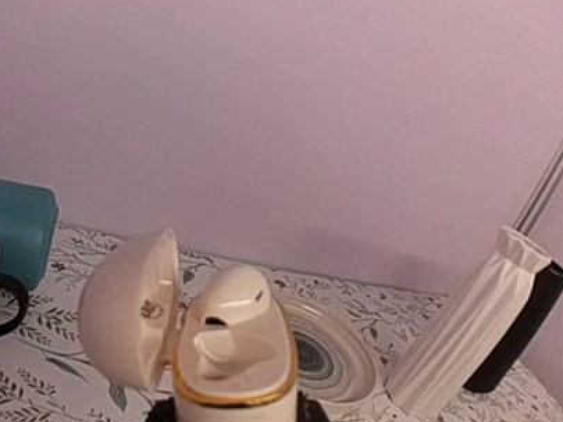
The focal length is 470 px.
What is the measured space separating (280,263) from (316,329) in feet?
0.48

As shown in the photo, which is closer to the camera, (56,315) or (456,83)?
(56,315)

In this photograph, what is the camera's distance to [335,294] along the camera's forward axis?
2.362ft

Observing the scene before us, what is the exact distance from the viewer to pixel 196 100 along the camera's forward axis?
20.70 inches

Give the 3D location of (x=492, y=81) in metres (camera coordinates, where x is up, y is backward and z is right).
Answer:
(0.203, -0.696, 0.344)

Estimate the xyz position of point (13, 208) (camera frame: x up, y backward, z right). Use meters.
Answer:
(-0.001, -0.356, -0.226)

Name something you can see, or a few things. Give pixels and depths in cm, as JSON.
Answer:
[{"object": "white case", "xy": [232, 386], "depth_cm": 7.2}]

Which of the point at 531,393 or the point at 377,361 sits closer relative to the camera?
the point at 377,361

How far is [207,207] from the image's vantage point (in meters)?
0.61

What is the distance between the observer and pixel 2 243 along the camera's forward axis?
0.35 meters

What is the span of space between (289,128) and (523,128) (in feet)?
1.56

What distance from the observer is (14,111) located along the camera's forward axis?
17.51 inches

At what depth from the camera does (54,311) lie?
15.91 inches

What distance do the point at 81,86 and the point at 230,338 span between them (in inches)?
17.96

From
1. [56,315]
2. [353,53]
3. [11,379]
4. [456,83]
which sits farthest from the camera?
[456,83]

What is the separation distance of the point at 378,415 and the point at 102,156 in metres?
0.43

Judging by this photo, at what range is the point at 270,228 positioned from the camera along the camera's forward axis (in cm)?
66.5

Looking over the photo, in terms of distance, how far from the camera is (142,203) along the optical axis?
56.5cm
